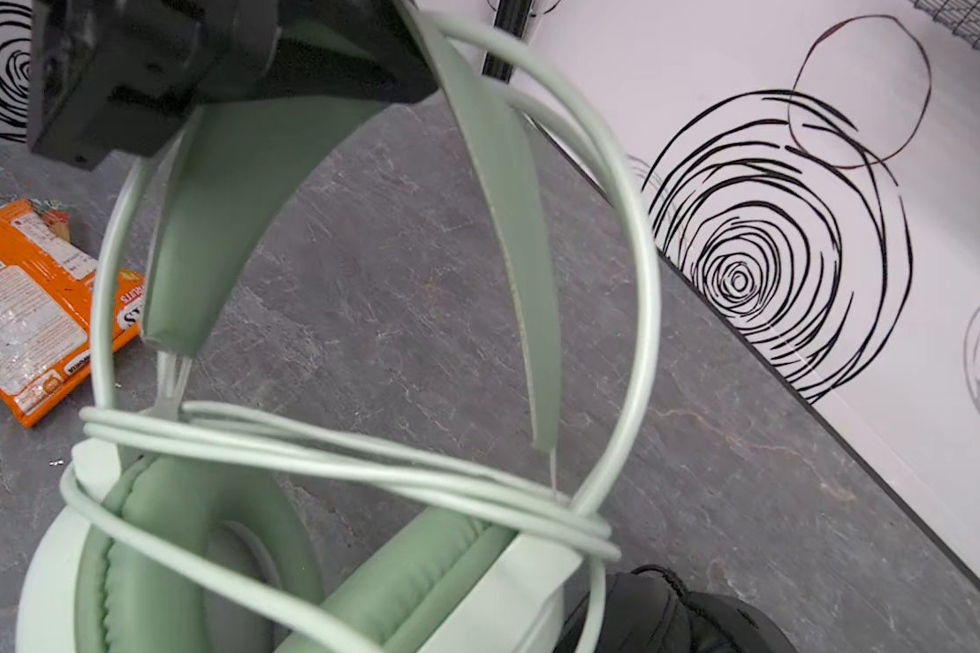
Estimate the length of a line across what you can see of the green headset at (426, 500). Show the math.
Physical size ≈ 14.5 cm
Edges: (85, 421), (611, 543)
Size in pixels = √((611 − 85)² + (543 − 421)²) = 540 px
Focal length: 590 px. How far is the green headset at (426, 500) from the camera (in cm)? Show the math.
Depth = focal length × physical size / size in pixels = 590 × 14.5 / 540 = 15.8 cm
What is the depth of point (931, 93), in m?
0.49
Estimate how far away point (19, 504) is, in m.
0.35
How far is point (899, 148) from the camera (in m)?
0.52
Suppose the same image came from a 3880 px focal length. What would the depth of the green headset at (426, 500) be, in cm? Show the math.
Depth = focal length × physical size / size in pixels = 3880 × 14.5 / 540 = 104.2 cm
